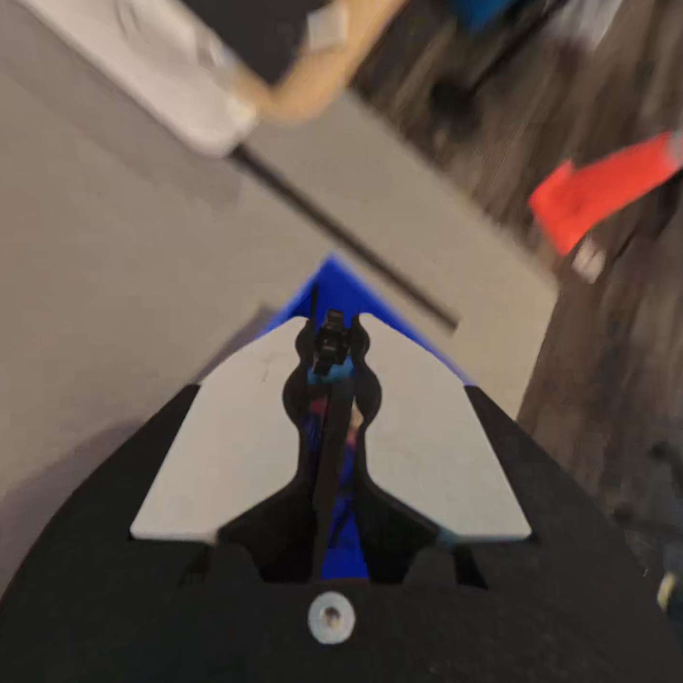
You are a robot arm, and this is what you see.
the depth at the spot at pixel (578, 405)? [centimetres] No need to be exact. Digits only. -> 157
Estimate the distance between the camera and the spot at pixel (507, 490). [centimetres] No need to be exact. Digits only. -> 7
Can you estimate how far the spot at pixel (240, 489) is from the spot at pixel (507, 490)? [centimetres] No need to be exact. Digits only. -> 5
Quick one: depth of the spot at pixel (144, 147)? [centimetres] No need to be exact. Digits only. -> 35
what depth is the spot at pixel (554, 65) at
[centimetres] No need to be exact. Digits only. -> 193
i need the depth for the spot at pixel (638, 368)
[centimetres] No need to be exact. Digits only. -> 179
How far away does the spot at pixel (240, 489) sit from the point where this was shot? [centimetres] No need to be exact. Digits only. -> 7
